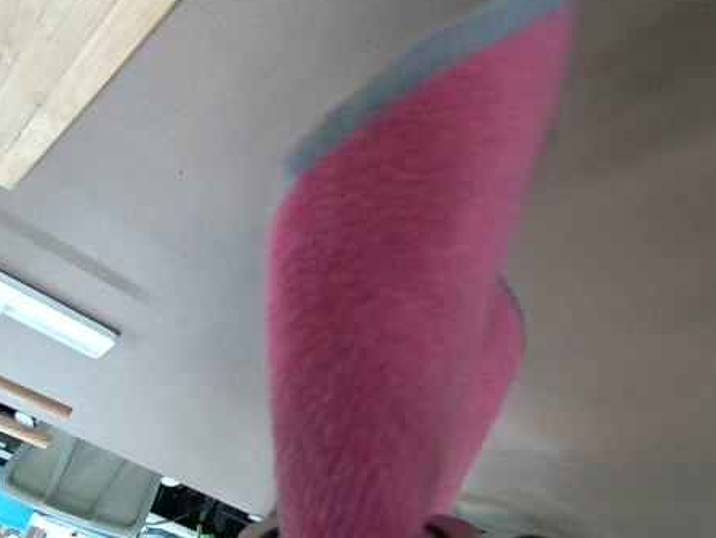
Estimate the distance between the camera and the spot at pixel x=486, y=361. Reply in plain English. The spot at pixel x=486, y=361 sits about 20.0 cm away.
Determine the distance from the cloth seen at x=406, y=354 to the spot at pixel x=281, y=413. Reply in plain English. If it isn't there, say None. Roughly 2.8 cm.
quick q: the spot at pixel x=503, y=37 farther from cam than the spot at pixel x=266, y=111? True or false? False.
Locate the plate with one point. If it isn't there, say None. None
